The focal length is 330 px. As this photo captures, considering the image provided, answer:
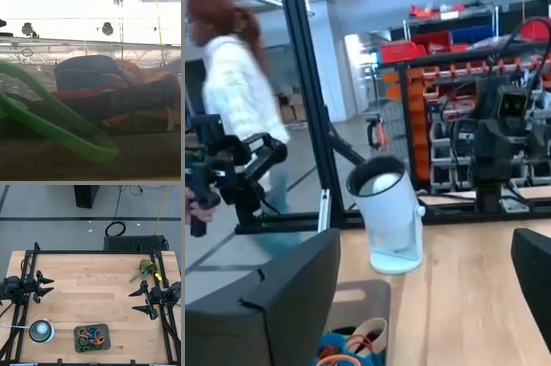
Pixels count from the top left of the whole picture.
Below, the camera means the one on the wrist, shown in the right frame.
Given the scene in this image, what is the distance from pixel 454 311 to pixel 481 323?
44mm

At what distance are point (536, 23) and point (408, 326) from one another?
217.7 cm

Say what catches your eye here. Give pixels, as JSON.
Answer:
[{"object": "person", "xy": [233, 91]}]

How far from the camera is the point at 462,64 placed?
7.592 ft

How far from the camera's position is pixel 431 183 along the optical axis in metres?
2.48

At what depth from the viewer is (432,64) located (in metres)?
2.48

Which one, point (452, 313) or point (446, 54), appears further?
point (446, 54)

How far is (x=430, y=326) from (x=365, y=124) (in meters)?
5.01

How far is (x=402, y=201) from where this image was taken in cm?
54.9

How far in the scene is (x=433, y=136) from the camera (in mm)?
2338

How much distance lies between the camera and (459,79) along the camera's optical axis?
7.834 feet

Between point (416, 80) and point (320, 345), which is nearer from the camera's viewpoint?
point (320, 345)

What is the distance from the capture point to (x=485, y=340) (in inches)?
16.69

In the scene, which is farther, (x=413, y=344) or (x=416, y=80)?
(x=416, y=80)

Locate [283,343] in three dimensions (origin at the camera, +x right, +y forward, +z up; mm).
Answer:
(-17, 68, -32)

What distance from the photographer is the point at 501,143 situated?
0.48 m

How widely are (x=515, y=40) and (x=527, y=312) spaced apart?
2.06 meters

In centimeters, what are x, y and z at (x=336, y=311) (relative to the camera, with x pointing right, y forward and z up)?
(-4.3, 47.3, -18.3)
